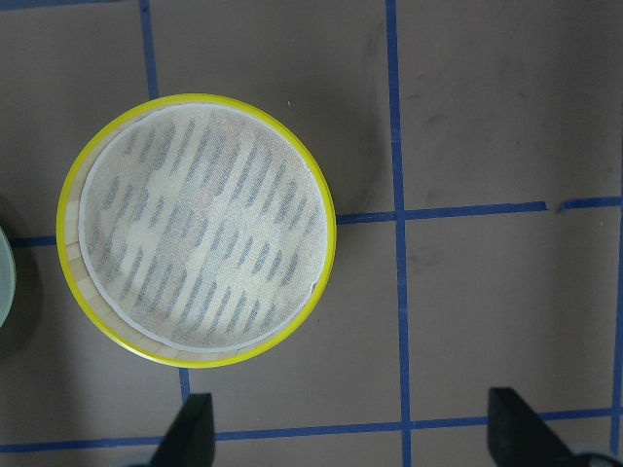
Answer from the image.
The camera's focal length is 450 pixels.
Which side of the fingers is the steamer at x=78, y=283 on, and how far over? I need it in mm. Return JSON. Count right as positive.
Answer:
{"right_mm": -212}
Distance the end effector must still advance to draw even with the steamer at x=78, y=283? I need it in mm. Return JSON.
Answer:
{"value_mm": 222}
